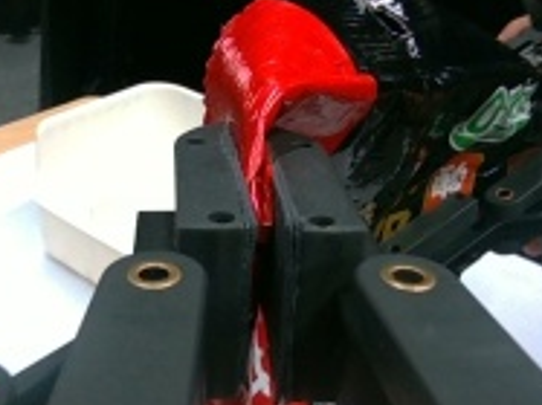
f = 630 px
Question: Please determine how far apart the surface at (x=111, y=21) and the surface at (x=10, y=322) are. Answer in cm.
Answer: ~121.1 cm.

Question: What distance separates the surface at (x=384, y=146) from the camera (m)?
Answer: ~0.151 m.

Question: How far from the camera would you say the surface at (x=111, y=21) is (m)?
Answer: ~1.447 m.

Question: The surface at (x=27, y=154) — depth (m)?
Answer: ~0.541 m.

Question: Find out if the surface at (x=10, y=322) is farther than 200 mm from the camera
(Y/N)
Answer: Y.

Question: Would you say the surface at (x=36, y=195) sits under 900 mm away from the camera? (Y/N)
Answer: Y.

